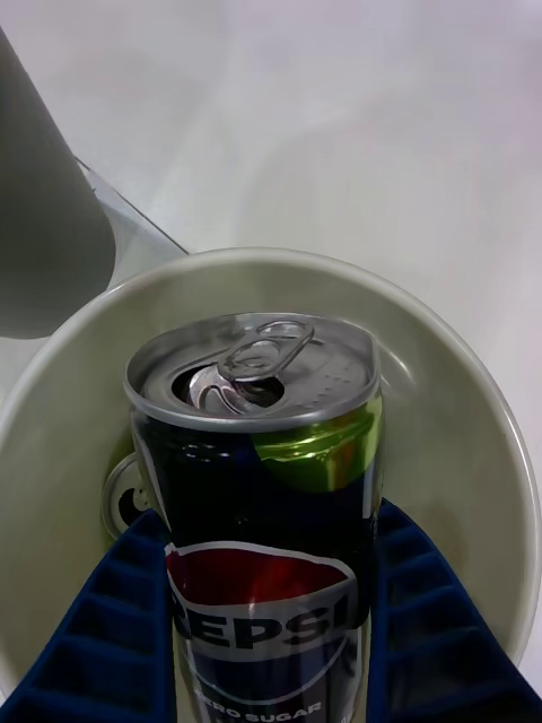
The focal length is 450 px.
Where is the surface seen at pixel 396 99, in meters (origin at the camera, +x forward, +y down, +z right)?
(0.431, -0.260, 0.128)

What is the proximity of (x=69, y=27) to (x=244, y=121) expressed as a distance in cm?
20.3

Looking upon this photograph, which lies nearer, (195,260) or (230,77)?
(195,260)

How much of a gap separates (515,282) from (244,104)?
30.9 centimetres

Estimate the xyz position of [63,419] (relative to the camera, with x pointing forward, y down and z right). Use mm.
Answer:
(202, 25, -92)

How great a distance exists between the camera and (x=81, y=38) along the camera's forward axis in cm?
43.7

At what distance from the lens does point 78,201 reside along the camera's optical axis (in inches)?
11.73

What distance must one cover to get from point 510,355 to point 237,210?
28.4 cm

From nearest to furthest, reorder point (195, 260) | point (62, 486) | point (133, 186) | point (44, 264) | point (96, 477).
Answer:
point (195, 260), point (62, 486), point (96, 477), point (44, 264), point (133, 186)

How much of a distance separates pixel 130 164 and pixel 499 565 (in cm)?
42.7

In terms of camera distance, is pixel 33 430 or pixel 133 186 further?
pixel 133 186

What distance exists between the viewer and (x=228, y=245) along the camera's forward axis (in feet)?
1.343

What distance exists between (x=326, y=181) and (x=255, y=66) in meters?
0.140

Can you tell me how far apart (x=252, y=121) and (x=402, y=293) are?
329 mm

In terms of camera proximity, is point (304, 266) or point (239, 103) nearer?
point (304, 266)

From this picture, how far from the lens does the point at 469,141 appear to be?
424 millimetres

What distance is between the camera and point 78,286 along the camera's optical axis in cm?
34.6

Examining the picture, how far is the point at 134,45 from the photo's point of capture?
17.17 inches

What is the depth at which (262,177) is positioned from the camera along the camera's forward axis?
418mm

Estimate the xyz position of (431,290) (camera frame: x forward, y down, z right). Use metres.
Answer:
(0.407, -0.068, 0.152)

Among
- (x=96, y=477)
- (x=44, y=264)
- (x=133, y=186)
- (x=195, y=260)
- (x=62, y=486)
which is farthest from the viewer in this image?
(x=133, y=186)

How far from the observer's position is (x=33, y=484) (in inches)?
7.41

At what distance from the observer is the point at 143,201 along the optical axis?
41.6cm
